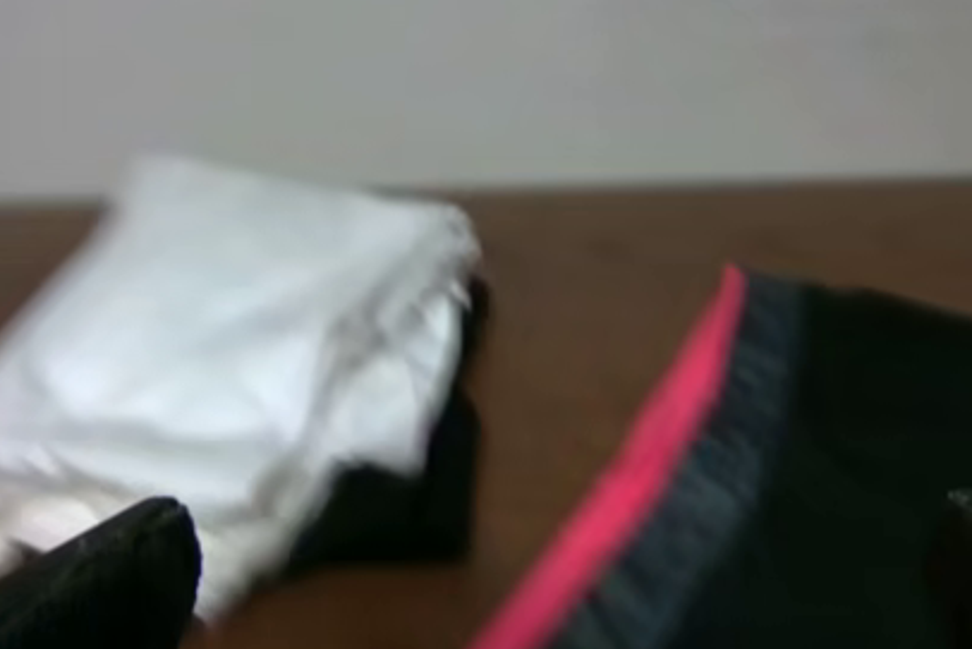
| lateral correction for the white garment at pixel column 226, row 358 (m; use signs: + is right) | -0.128 |
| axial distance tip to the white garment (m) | 0.176 |
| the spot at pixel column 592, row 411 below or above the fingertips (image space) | above |
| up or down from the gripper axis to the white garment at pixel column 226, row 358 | down |
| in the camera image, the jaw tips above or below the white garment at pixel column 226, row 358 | below |
